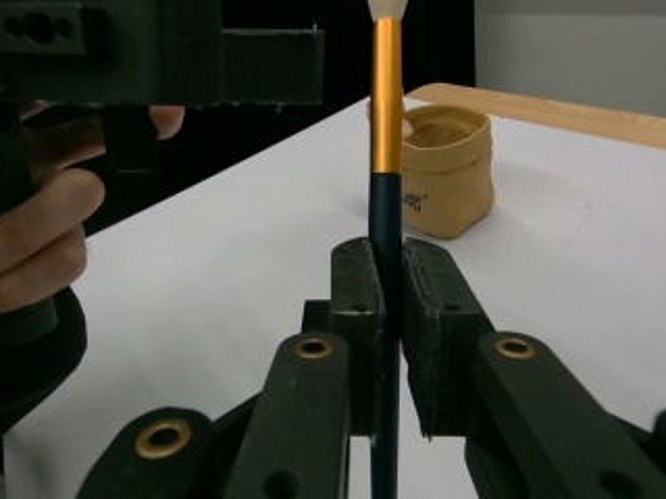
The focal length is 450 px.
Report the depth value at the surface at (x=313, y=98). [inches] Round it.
The surface at (x=313, y=98) sits about 6 inches away.
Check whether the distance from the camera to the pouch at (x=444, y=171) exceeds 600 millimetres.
no
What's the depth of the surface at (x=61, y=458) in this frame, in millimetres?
261 millimetres or so.
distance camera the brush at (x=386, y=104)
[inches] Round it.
It's about 3 inches away.
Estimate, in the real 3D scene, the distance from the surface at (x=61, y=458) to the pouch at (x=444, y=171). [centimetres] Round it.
~29 centimetres
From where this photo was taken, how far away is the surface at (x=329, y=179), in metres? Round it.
Estimated at 0.45 metres.
